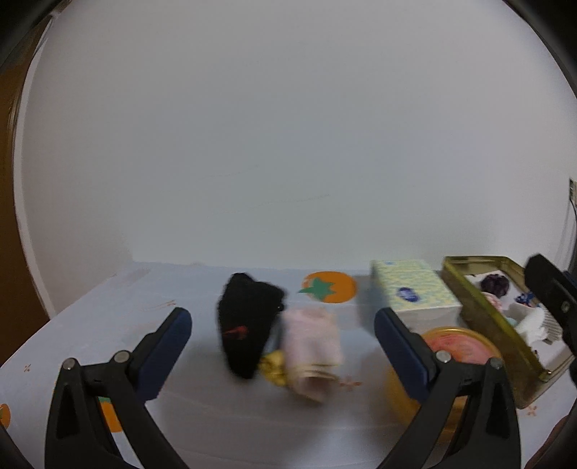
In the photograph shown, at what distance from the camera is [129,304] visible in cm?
29.2

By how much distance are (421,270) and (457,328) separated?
4.81 inches

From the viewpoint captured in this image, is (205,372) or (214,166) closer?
(205,372)

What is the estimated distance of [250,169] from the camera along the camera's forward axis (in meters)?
0.352

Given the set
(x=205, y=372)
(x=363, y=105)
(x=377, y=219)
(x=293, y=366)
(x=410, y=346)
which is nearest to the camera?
(x=410, y=346)

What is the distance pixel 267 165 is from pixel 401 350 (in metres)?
0.332

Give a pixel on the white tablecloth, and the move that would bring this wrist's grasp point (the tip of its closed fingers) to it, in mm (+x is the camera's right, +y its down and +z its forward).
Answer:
(144, 289), offset (-250, 43, 211)

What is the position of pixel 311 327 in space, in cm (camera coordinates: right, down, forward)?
(3.0, 8.2, 21.1)

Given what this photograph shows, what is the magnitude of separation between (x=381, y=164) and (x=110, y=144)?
0.571m

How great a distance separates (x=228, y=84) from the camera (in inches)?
11.61

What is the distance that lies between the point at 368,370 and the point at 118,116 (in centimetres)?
63.4

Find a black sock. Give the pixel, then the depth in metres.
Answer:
[249,325], 0.194 metres

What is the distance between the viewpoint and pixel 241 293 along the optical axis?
0.719 feet

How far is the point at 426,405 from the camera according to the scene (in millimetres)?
41

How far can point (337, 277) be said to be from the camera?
367 mm

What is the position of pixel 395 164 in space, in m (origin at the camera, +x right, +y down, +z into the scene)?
(0.187, -0.135, 0.312)

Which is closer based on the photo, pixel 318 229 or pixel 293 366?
pixel 293 366

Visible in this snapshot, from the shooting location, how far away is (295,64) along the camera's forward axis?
269 mm

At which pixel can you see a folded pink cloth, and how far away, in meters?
(312, 343), 0.185 meters

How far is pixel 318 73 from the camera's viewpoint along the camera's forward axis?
0.890 ft
